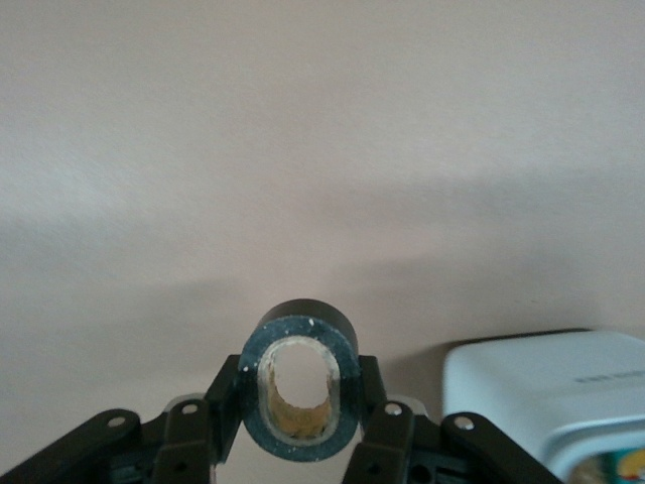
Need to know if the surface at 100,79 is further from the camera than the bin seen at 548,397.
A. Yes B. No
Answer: A
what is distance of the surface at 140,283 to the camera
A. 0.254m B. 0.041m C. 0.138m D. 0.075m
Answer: A
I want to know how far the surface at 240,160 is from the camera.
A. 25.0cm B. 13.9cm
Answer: A
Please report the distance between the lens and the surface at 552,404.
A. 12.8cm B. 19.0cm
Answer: B
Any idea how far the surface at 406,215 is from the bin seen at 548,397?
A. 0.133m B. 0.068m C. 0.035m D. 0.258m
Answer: A
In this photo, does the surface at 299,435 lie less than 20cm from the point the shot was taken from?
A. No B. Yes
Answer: B
